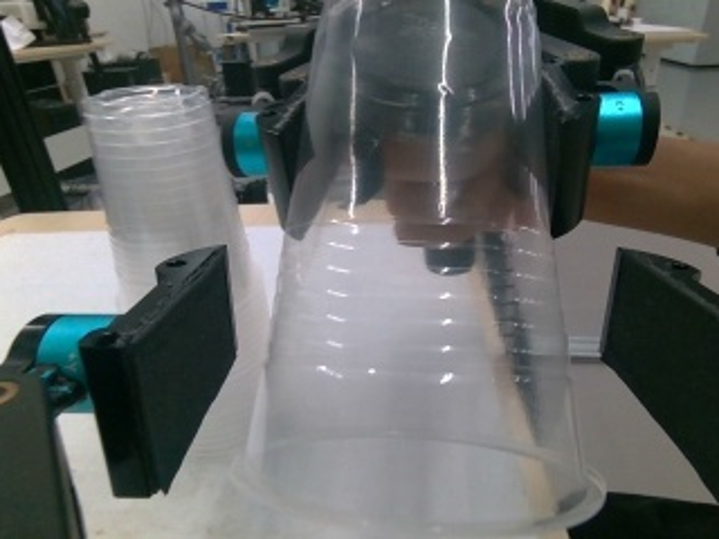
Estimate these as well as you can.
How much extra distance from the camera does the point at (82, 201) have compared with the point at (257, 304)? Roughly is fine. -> Around 2.05m, I think.
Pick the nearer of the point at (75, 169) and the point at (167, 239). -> The point at (167, 239).
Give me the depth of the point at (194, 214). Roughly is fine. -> 0.21m.
